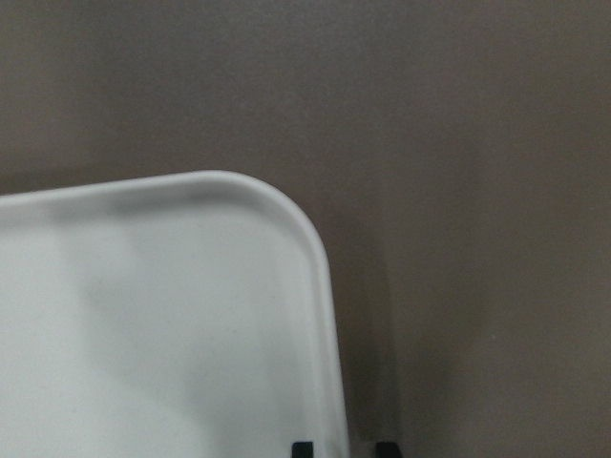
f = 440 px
How far does the spot at (61,333) sit from the spot at (135,113)?
A: 76 millimetres
B: 51 millimetres
C: 33 millimetres
D: 22 millimetres
A
I want to know how far the spot at (256,218) is from the spot at (295,352).
A: 14 millimetres
B: 25 millimetres
C: 47 millimetres
C
Say how far the spot at (386,399) is from the spot at (90,377).
A: 101 millimetres
B: 335 millimetres
C: 56 millimetres
D: 184 millimetres
A
How far is the spot at (61,333) from where the picture was taken?
A: 49 millimetres
B: 146 millimetres
C: 85 millimetres
D: 250 millimetres
B
